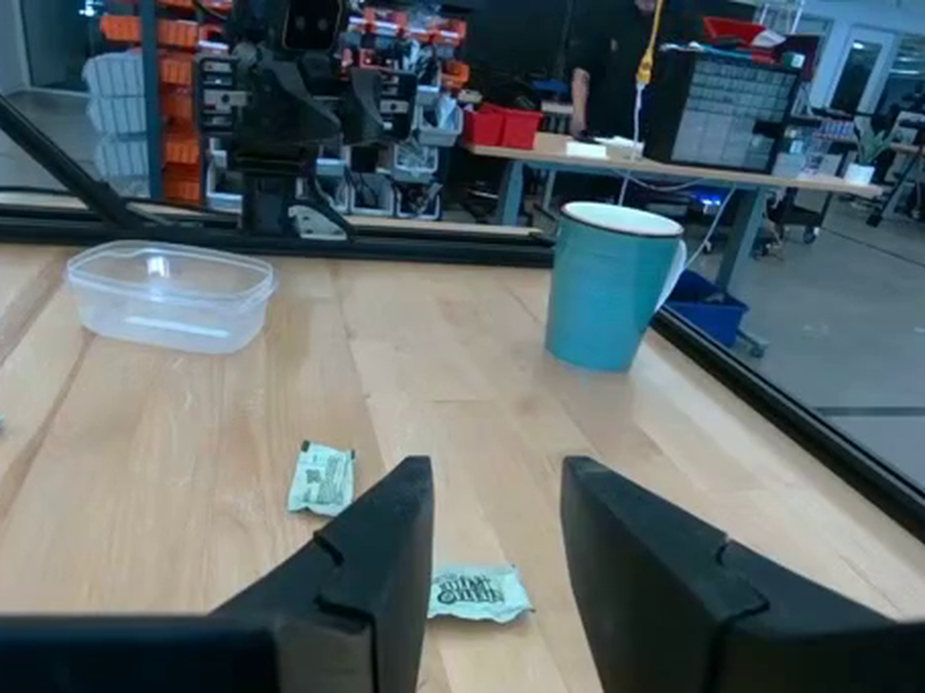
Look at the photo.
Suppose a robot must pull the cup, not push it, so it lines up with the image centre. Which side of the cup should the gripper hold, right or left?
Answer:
left
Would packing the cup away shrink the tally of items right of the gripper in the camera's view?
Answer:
yes
